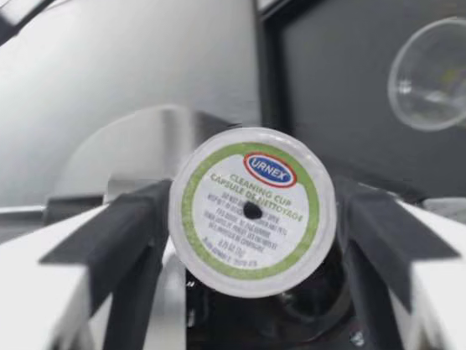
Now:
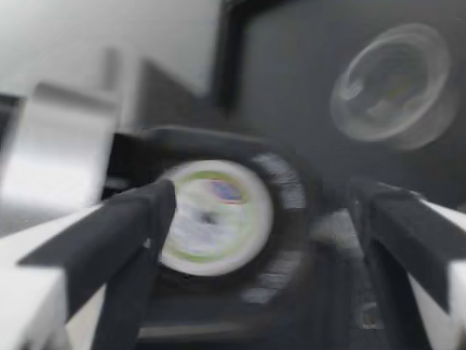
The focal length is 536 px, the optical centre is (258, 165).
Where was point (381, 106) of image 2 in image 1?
[440, 92]
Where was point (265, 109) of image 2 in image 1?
[323, 113]
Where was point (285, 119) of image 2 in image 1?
[345, 120]
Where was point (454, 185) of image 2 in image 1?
out of view
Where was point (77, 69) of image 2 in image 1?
[140, 136]
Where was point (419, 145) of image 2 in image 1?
out of view
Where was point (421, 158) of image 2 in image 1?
out of view
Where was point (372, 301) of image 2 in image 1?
out of view
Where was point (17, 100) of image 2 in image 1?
[96, 201]
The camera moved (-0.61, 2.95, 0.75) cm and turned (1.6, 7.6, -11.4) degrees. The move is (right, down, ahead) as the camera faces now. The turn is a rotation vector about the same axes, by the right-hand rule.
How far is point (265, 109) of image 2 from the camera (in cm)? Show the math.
In image 1: (323, 113)
Lens distortion: small
Corrected for the turn = (323, 113) rotated by (-1.6, -7.6, 11.4) degrees = (259, 135)
Parallax in y = 135 - 109 = 26 px
Pixels from centre = 135 - 165 = -30 px
Depth = (focal length * move down - pixels from centre * move ahead) / parallax = (536 * 2.95 - (-30) * 0.75) / 26 = (1581.2 - (-22.5)) / 26 = 1603.7 / 26 = 61.7 cm
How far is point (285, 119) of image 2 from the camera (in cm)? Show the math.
In image 1: (345, 120)
Lens distortion: small
Corrected for the turn = (345, 120) rotated by (-1.6, -7.6, 11.4) degrees = (279, 146)
Parallax in y = 146 - 119 = 27 px
Pixels from centre = 146 - 165 = -19 px
Depth = (focal length * move down - pixels from centre * move ahead) / parallax = (536 * 2.95 - (-19) * 0.75) / 27 = (1581.2 - (-14.25)) / 27 = 1595.45 / 27 = 59.1 cm
